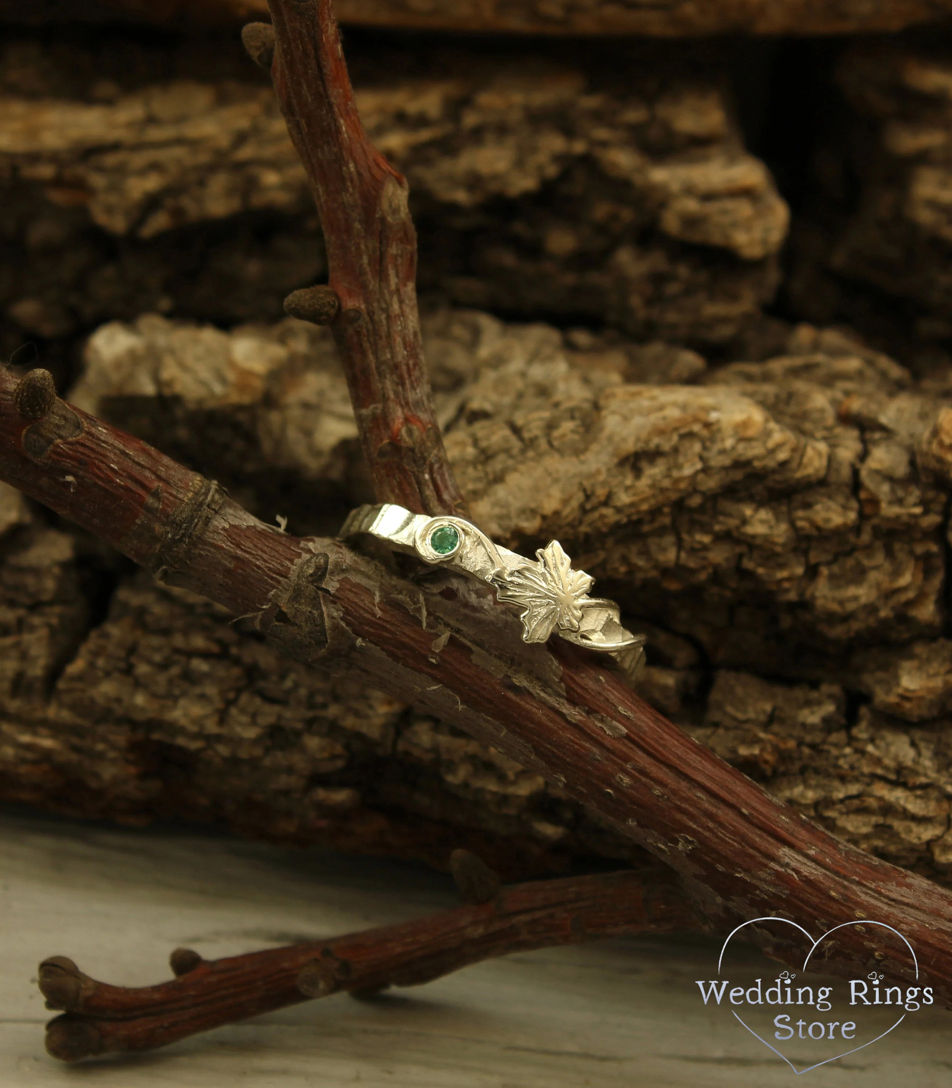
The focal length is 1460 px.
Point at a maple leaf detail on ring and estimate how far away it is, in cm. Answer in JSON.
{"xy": [547, 593], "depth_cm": 9.5}
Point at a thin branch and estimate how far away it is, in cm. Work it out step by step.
Pixel: (349, 963)
Opposite edges: (50, 1023), (681, 898)
Size in the image = sqrt((681 - 50)^2 + (1023 - 898)^2) = 643 px
Actual size ≈ 4.7 cm
Depth = focal length * actual size / size in the image = 1460 * 4.7 / 643 = 10.7 cm
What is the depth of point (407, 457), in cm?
10.2
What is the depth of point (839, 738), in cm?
11.5
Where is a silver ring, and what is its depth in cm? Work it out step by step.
Pixel: (510, 579)
Opposite edges: (358, 507), (643, 646)
Size in the image = sqrt((643 - 358)^2 + (646 - 507)^2) = 317 px
Actual size ≈ 2.1 cm
Depth = focal length * actual size / size in the image = 1460 * 2.1 / 317 = 9.7 cm
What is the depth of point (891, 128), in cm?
13.1
